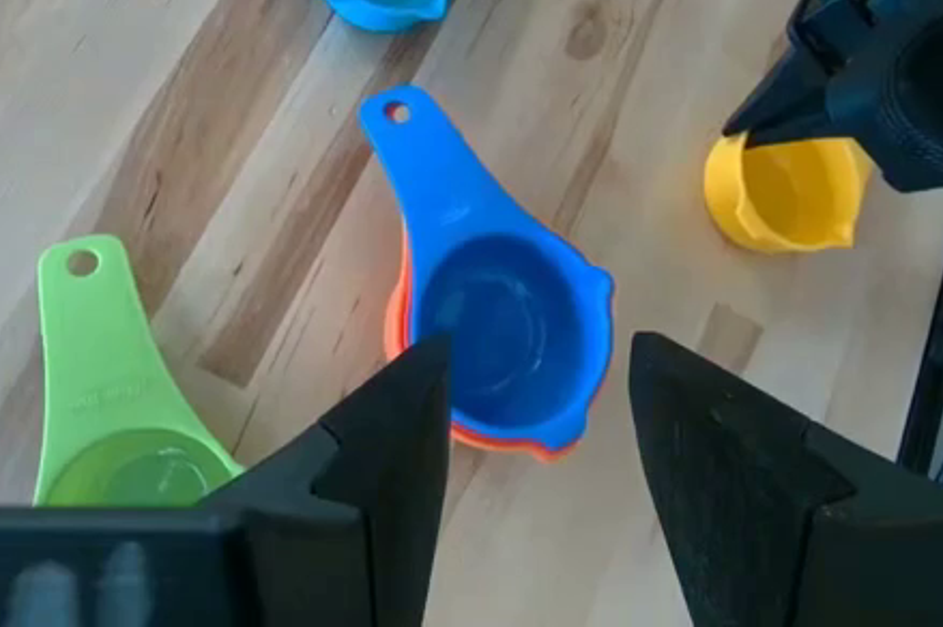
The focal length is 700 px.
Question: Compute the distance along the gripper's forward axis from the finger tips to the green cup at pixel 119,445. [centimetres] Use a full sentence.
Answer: The green cup at pixel 119,445 lies ahead of the gripper tips, along the gripper axis, by 10.2 cm.

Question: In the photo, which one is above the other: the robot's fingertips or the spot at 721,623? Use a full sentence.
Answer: In the photo, the robot's fingertips are above the spot at 721,623.

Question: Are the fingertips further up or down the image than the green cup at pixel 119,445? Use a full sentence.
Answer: The fingertips are further up in the image.

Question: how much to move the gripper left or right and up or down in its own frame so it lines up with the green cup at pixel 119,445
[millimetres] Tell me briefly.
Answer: Go 136 mm left and 90 mm down.

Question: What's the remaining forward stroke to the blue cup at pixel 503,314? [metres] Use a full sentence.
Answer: In the gripper's forward direction, the gap from the tips to the blue cup at pixel 503,314 measures 0.159 m.

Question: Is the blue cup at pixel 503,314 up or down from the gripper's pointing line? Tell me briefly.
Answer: Shift down.

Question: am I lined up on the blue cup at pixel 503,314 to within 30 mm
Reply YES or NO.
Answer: NO

